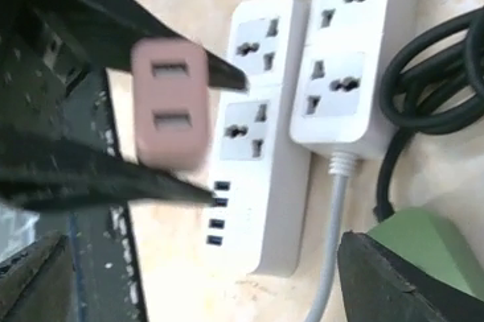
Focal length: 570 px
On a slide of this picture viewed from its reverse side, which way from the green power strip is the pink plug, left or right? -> right
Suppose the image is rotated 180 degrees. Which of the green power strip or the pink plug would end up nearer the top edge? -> the green power strip
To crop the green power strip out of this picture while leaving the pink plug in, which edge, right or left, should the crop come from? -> right
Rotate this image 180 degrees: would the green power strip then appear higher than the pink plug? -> yes
